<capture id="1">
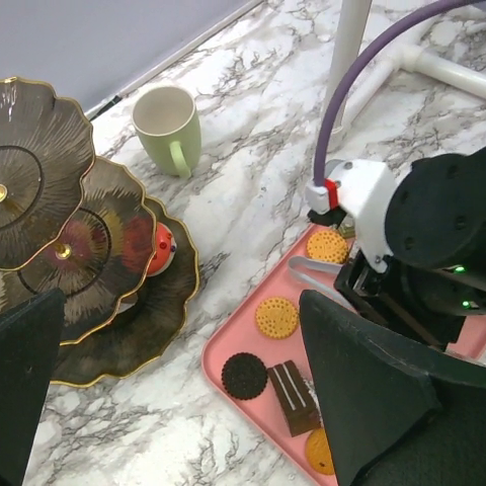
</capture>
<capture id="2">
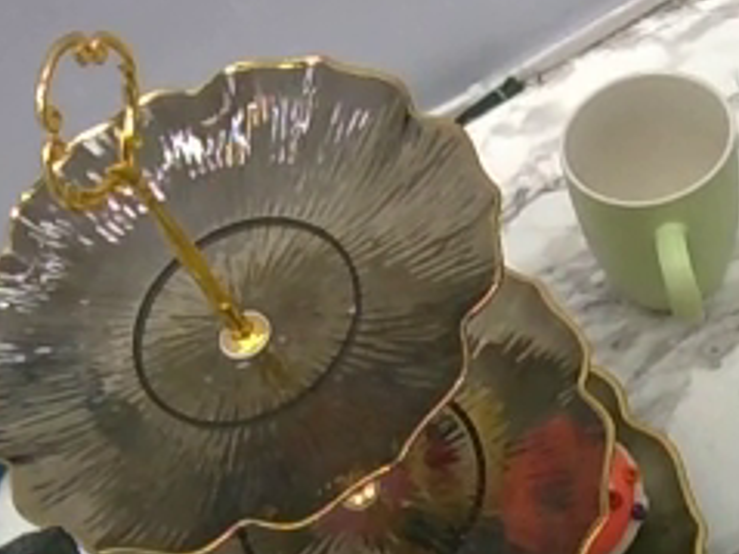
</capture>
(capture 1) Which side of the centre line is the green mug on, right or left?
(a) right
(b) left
b
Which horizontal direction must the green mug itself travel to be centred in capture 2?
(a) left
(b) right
a
